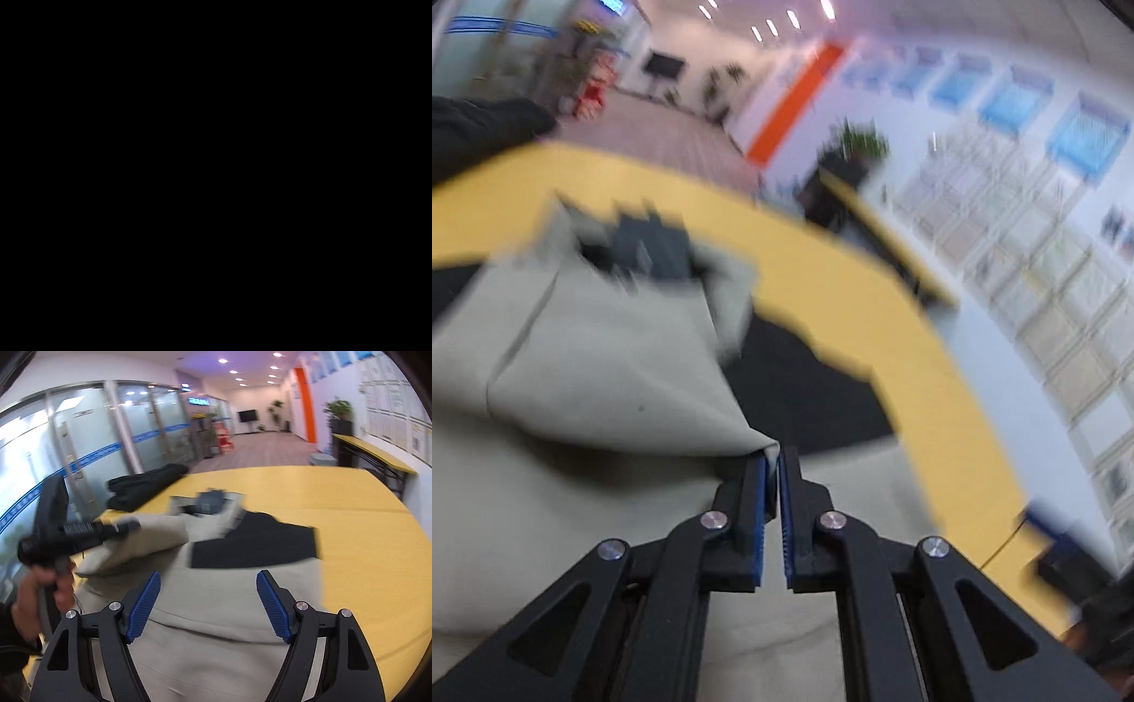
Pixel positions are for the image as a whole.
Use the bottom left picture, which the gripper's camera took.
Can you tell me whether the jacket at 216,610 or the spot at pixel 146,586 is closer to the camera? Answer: the spot at pixel 146,586
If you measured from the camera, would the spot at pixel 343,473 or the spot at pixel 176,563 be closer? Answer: the spot at pixel 176,563
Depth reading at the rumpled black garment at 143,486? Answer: 68.5cm
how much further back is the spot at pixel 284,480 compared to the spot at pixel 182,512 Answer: 10.6cm
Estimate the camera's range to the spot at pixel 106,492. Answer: 181.6cm
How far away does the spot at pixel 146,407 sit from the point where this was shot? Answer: 227.4cm
